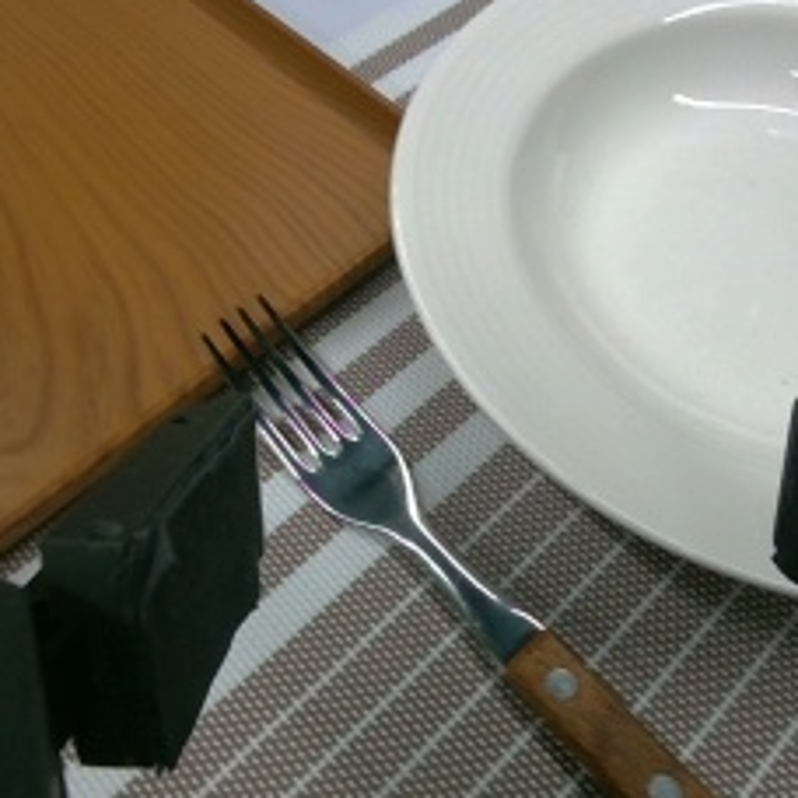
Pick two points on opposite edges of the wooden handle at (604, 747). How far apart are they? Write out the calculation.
Real size ~ 1.3 cm
Endpoints: (586, 766), (634, 720)
Apparent size = sqrt((634 - 586)**2 + (766 - 720)**2) = 66 px
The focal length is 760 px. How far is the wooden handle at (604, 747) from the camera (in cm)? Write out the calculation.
Depth = focal length * real size / apparent size = 760 * 1.3 / 66 = 15.0 cm
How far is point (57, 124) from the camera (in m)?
0.24
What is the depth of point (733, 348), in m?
0.20
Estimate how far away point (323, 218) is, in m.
0.22
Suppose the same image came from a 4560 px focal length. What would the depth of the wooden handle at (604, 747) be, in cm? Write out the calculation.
Depth = focal length * real size / apparent size = 4560 * 1.3 / 66 = 89.8 cm
